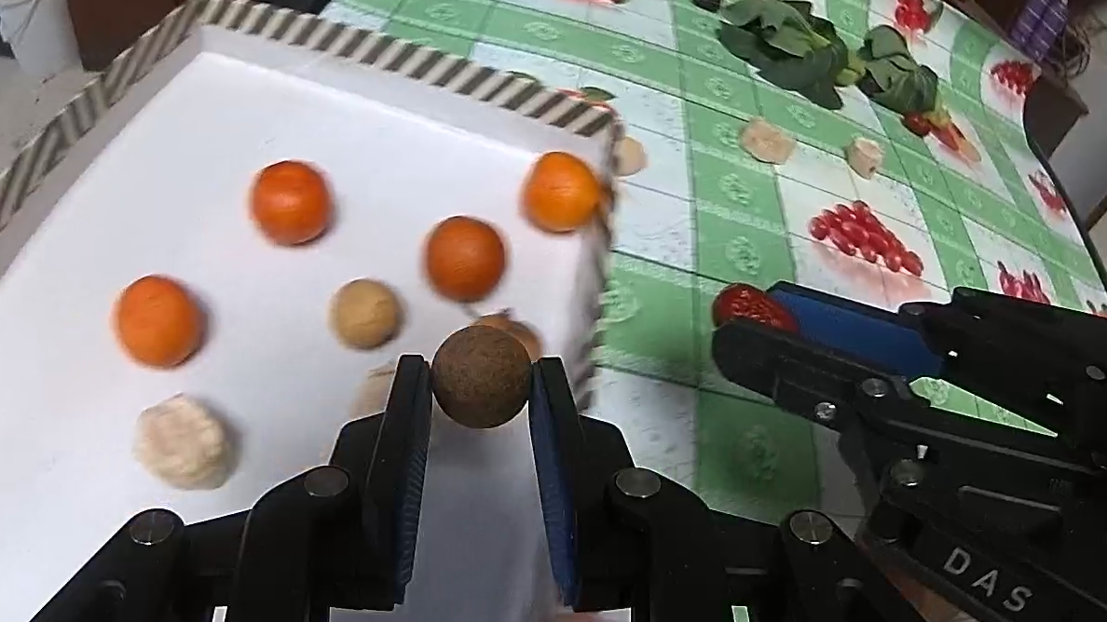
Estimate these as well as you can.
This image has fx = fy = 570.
Which way does the brown round fruit located at [481, 369] need to move relative to the camera to reach the white tray located at [227, 66], farther or closer?
farther
In this photo, would you say the white tray located at [227, 66] is down or up from the brown round fruit located at [481, 369]?
up
Getting the brown round fruit located at [481, 369] to the white tray located at [227, 66] means moving it which way on screen, right or left?
left
Is the brown round fruit located at [481, 369] more than 10 millimeters wide? Write 1 for yes and 0 for no.
1
